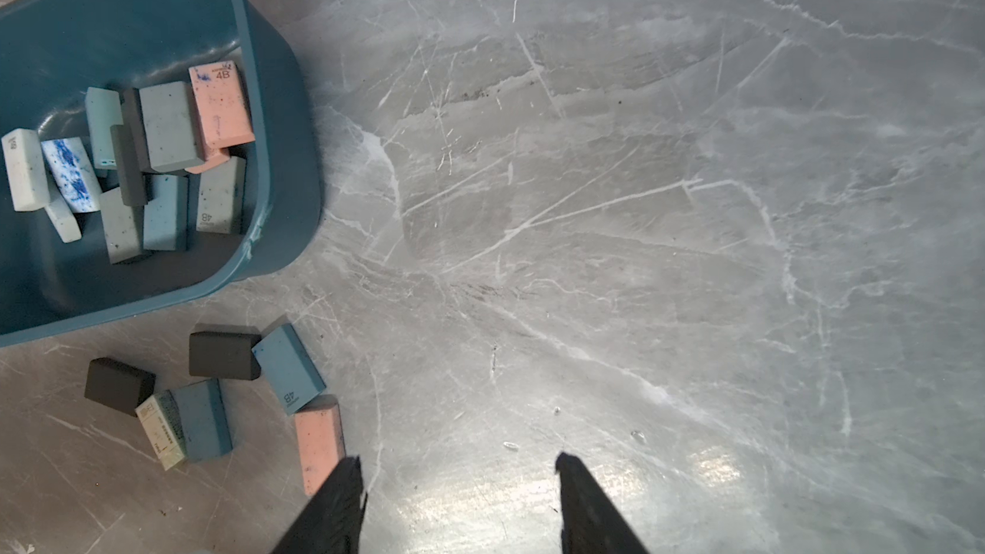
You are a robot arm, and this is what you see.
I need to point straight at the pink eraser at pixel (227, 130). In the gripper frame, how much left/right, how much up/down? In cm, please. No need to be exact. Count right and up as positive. (-13, 5)
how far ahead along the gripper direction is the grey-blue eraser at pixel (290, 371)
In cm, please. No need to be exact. 12
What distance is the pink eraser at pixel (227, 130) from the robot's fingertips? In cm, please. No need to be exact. 22
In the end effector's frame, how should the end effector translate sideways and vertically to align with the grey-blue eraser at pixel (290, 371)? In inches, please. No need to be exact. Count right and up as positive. (-4, -3)
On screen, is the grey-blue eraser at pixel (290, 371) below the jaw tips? no
